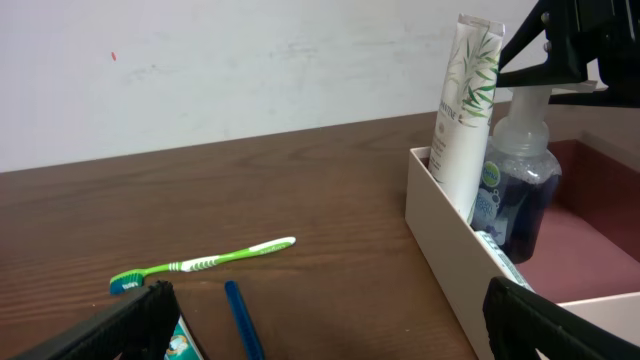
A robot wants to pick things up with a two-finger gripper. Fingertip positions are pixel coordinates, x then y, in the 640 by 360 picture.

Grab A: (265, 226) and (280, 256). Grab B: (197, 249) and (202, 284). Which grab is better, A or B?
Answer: B

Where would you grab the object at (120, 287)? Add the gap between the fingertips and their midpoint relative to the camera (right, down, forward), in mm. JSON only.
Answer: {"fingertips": [[207, 254], [208, 274]], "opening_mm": 29, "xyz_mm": [-119, 86, 336]}

